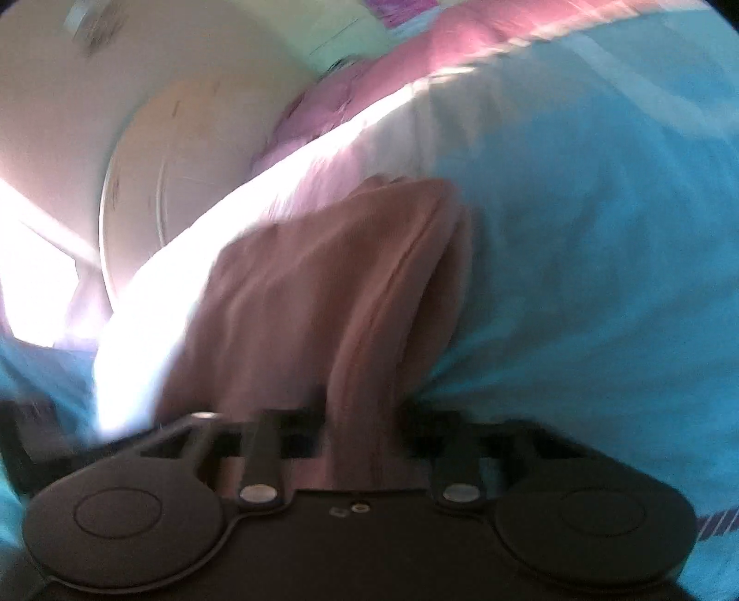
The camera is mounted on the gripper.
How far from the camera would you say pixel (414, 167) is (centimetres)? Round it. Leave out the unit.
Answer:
23
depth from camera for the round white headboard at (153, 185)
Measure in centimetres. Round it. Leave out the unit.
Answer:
103
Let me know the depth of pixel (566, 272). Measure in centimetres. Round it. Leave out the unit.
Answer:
13
